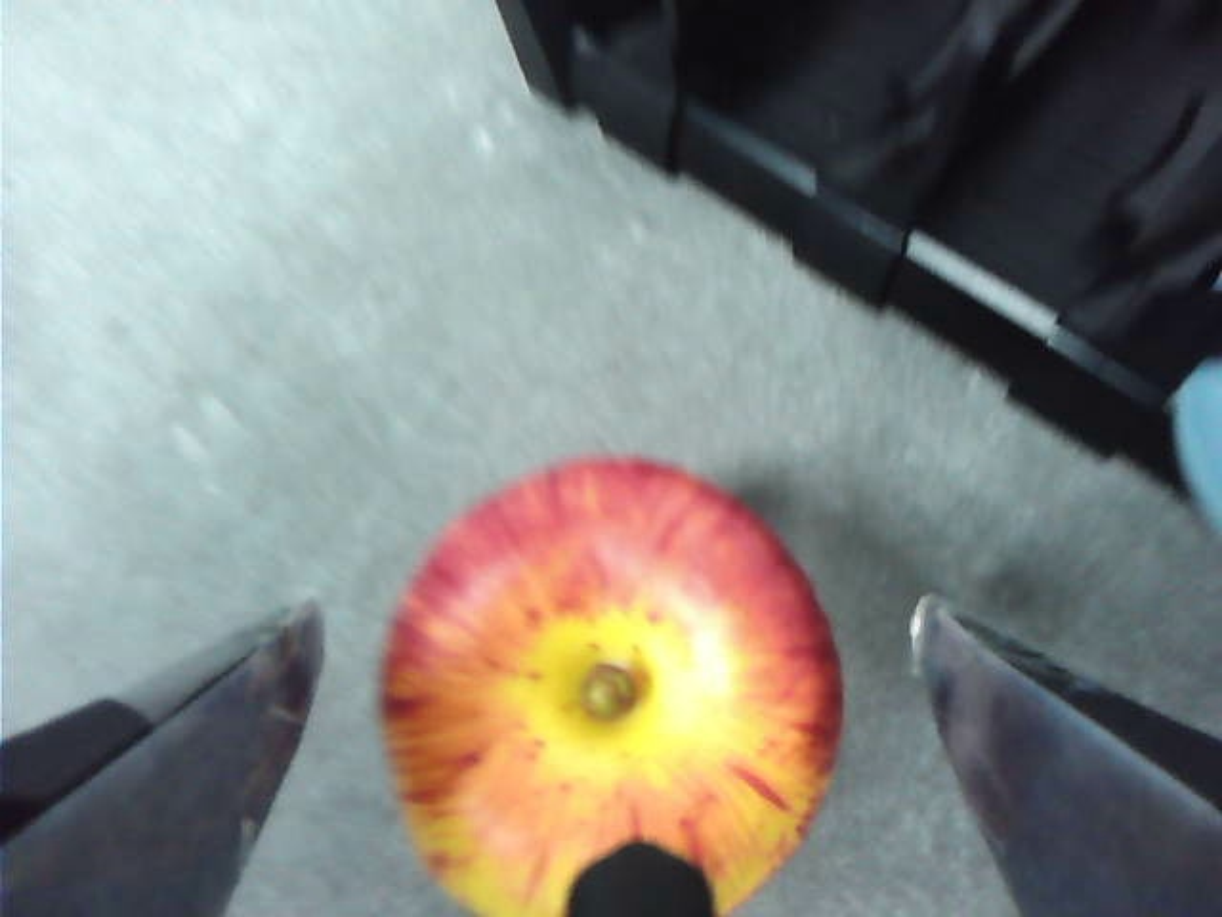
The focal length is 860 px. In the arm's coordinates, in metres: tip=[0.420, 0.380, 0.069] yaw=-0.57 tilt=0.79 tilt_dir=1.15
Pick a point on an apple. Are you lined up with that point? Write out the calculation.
Apple: pixel (613, 667)
Going straight down, the gripper lands at: (625, 622)
Gap right in the picture ~ 0.000 m
Gap up in the picture ~ -0.009 m
Picture right, in the arm's axes = (cos(yaw), sin(yaw)) = (cos(-0.57), sin(-0.57)) = (0.842, -0.540)
Picture up, in the arm's axes = (-sin(yaw), cos(yaw)) = (0.540, 0.842)
Move = gap right * picture right + gap up * picture up = 0.000 * (0.842, -0.540) + (-0.009) * (0.540, 0.842) = (-0.005, -0.008) m
Goal = tip + move = (0.420, 0.380) + (-0.005, -0.008) = (0.415, 0.372) m
Length of the move = sqrt((-0.005)**2 + (-0.008)**2) = 0.009 m
Lined up (within 0.02 m)? 0.009 < 0.02, so yes
